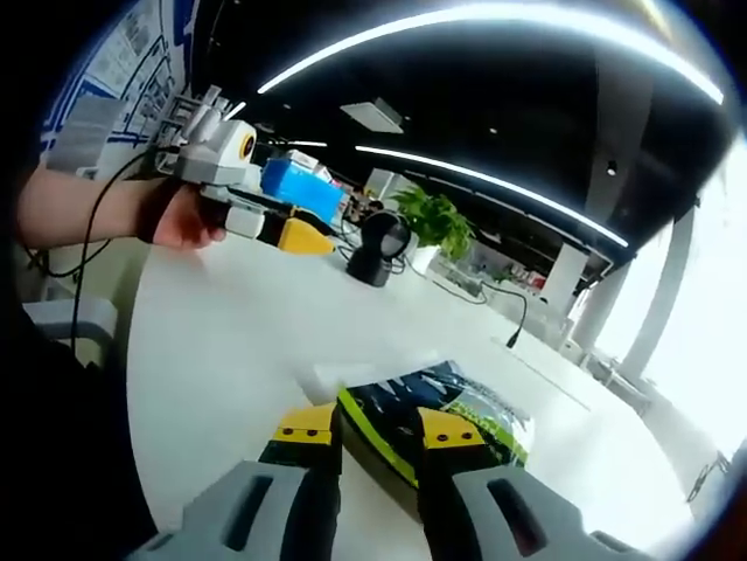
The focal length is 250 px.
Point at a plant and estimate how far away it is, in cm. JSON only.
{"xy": [434, 219], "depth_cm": 86.7}
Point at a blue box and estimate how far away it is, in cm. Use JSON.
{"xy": [292, 184], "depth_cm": 58.6}
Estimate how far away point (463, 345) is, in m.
0.38
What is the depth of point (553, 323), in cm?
97.6
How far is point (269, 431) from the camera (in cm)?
9.9
